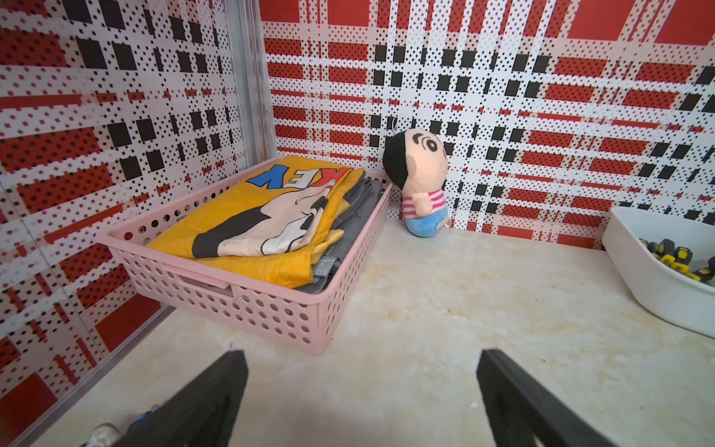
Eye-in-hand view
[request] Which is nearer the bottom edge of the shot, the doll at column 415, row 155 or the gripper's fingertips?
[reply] the gripper's fingertips
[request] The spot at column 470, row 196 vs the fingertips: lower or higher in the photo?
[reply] higher
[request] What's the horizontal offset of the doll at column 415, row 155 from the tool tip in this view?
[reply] right by 8 cm
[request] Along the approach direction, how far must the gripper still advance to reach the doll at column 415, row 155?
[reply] 31 cm
